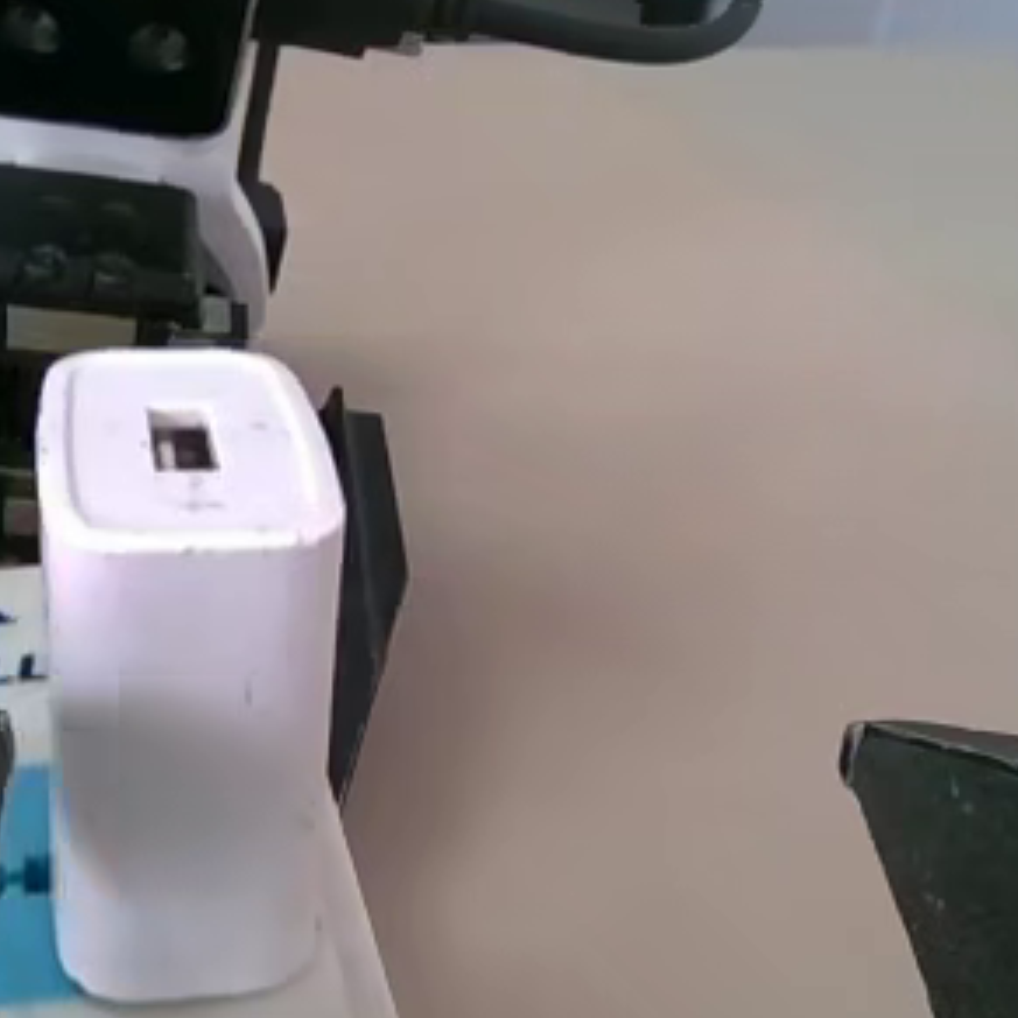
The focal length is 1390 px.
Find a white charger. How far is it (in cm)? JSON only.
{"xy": [190, 495], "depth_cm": 12.4}
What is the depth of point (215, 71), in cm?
19.9
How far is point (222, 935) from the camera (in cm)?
13.7
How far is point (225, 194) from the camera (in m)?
0.225
